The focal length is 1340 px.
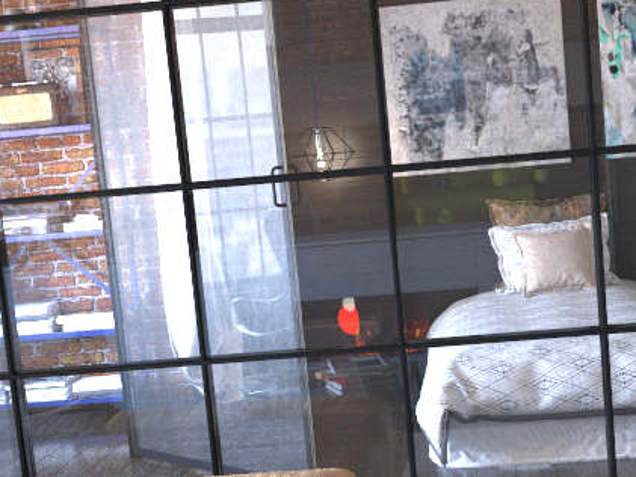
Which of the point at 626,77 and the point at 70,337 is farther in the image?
the point at 70,337

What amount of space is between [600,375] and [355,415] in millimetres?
530

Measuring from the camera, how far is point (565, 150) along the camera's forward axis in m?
2.77

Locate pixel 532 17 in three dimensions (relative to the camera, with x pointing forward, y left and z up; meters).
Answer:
(2.76, -0.44, 0.45)

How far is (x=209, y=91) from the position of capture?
2850 mm

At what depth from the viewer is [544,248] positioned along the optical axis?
2.79 m

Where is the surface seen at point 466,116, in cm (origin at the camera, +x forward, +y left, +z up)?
(279, -31, 25)

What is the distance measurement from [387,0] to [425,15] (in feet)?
0.27

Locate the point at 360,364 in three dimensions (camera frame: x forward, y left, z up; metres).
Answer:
(2.85, -0.09, -0.27)

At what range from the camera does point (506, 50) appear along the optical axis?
109 inches

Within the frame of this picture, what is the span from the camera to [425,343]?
2826 millimetres

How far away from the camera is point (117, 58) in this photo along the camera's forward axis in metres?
2.87

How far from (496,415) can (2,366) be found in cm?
108

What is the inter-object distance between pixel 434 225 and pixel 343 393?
408mm

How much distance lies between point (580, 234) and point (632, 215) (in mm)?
113

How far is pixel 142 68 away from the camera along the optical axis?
9.40 feet

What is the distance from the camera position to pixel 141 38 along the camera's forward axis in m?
2.86

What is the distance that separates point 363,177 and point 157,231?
45 centimetres

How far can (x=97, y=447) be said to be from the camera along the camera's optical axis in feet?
9.63
